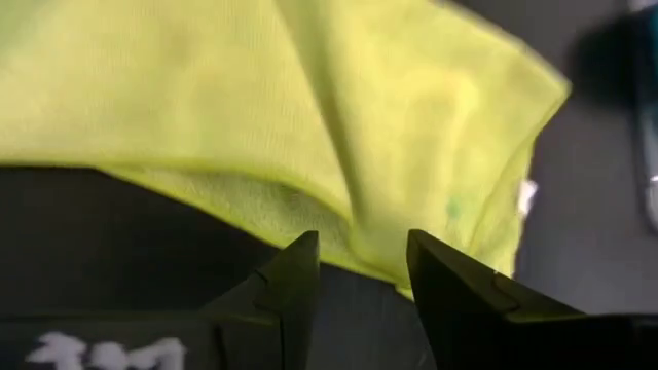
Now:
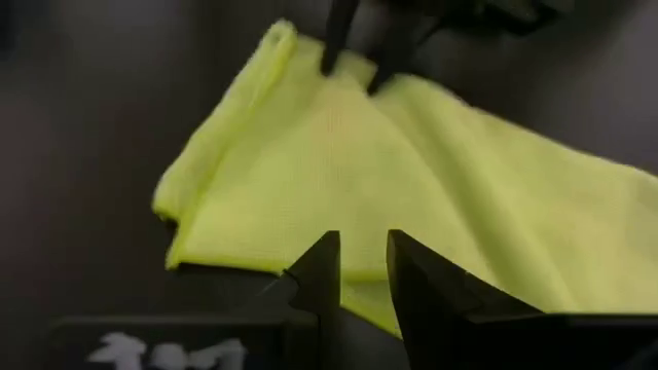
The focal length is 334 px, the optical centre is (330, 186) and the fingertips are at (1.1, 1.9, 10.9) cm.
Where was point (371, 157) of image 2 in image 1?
[218, 12]
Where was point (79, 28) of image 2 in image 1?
out of view
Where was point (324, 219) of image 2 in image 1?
[148, 102]
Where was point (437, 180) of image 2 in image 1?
[293, 46]
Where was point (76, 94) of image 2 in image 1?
out of view
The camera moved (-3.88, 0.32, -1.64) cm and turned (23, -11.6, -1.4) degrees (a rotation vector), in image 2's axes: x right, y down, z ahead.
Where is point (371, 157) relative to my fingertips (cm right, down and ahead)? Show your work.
In image 1: (218, 12)
Lens distortion: small
Without the rotation = (218, 12) rotated by (-23, 11.6, 1.4) degrees = (300, 162)
Parallax in x = 300 − 371 = -71 px
Pixels from centre = 300 − 330 = -30 px
Depth = (focal length × move right − pixels from centre × move ahead) / parallax = (334 × (-3.88) − (-30) × (-1.64)) / (-71) = (-1295.92 − 49.2) / (-71) = -1345.12 / (-71) = 18.9 cm
Right of the camera = (x − centre x) × depth / focal length = (371 − 330) × 18.9 / 334 = 2.3 cm
Down from the camera = (y − centre y) × depth / focal length = (157 − 186) × 18.9 / 334 = -1.6 cm
Offset = (right, down, depth) − fingertips = (2.3, -1.6, 18.9) − (1.1, 1.9, 10.9) = (1.2, -3.5, 8.0) cm
Is that point where the fingertips would close? no
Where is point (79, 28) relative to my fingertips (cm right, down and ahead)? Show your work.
In image 1: out of view, so can't triangulate
Depth ≈ 20.8 cm
Right of the camera ≈ -15.8 cm
Down from the camera ≈ -10.0 cm
Offset = (right, down, depth) − fingertips = (-15.8, -10.0, 20.8) − (1.1, 1.9, 10.9) = (-16.9, -11.9, 9.9) cm
Is that point where the fingertips would close? no
